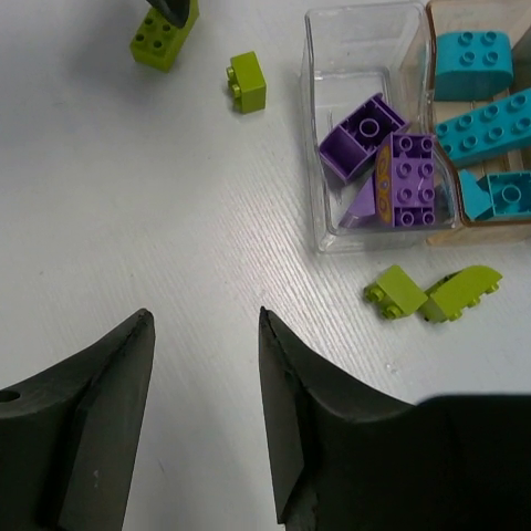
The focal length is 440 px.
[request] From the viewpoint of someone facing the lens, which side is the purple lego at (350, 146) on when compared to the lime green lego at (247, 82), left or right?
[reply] Left.
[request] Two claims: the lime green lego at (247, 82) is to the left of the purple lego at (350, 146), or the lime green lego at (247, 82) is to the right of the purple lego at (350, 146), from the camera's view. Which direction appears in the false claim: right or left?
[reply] Right.
